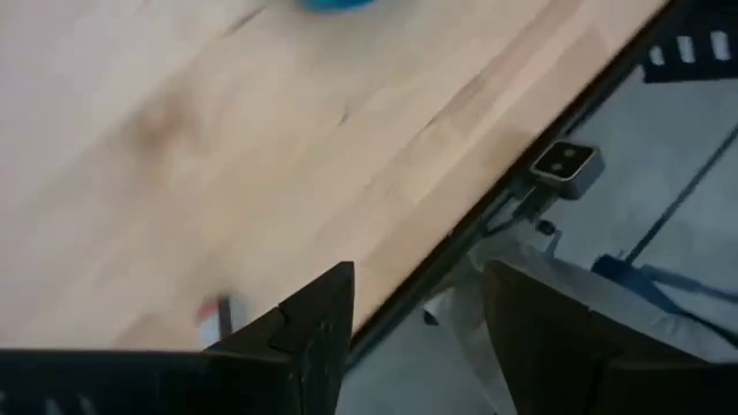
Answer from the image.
<question>Camera-wise, point x=457, y=134 or point x=516, y=325, which is closer? Tell me briefly.</question>
<answer>Going with point x=516, y=325.</answer>
<question>Find out if point x=356, y=348 is farther than 470 mm from the camera
True or false?</question>
<answer>false</answer>
<question>Please compare point x=55, y=210 and point x=552, y=196 and say which is nearer to the camera. Tell me briefly.</question>
<answer>It looks like point x=55, y=210 is nearer.</answer>
<question>Compared with point x=341, y=332, is point x=134, y=278 farther from the camera? True or false?</question>
<answer>true</answer>
<question>What distance is there between point x=55, y=210 and point x=356, y=348? Tell me briefly.</question>
<answer>Somewhere around 247 mm.</answer>
<question>dist point x=552, y=196 to point x=134, y=278? Tell me briefly.</question>
<answer>Best guess: 328 mm.</answer>
